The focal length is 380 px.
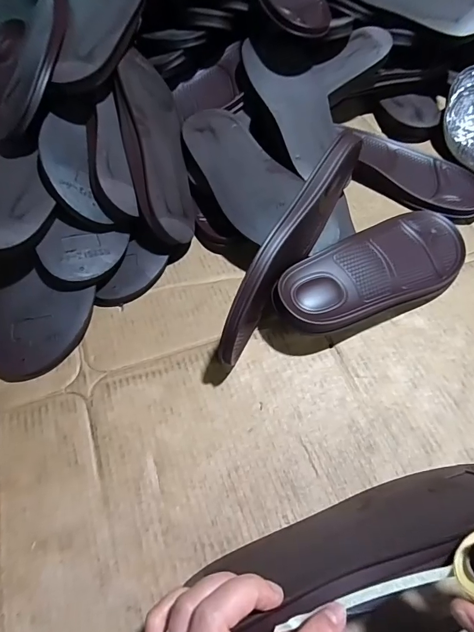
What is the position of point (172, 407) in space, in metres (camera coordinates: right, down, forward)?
(-0.059, 0.084, 0.350)

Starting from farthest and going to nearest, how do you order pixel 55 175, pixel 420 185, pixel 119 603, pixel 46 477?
pixel 420 185
pixel 55 175
pixel 46 477
pixel 119 603

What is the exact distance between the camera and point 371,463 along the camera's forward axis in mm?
323

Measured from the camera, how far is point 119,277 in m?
0.413

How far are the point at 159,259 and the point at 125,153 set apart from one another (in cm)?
12.4

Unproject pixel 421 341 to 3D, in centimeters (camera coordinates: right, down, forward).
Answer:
(18.6, 2.6, 38.4)

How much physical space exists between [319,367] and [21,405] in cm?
28.2

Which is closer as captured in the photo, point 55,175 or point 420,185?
point 55,175

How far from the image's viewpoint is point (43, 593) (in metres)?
0.274

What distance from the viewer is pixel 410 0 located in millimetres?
561

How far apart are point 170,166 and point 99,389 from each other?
10.35 inches

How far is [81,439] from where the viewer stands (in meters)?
0.335

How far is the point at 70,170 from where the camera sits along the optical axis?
401 mm

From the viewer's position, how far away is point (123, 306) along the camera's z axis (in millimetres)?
416

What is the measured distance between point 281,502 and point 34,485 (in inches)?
7.97

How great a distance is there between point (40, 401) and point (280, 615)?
0.267 meters

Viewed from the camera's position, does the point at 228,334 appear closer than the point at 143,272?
Yes

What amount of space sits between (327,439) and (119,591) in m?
0.196

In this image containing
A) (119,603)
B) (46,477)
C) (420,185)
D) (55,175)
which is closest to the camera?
(119,603)

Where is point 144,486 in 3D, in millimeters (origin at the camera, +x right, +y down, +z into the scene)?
(-76, 140, 314)

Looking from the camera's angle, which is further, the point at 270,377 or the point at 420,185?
the point at 420,185

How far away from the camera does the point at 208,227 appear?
0.461 m

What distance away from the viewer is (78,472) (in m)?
0.319
